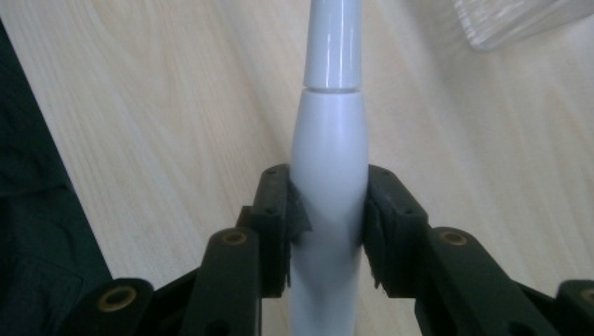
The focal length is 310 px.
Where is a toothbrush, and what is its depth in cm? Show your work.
Location: (328, 154)
Edge pixels: (290, 168), (367, 168)
Apparent size = 367 - 290 = 77 px
Physical size: about 2.2 cm
Depth = focal length * physical size / apparent size = 310 * 2.2 / 77 = 8.9 cm
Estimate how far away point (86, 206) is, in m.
0.158
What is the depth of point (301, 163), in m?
0.085
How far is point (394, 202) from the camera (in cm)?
7.7
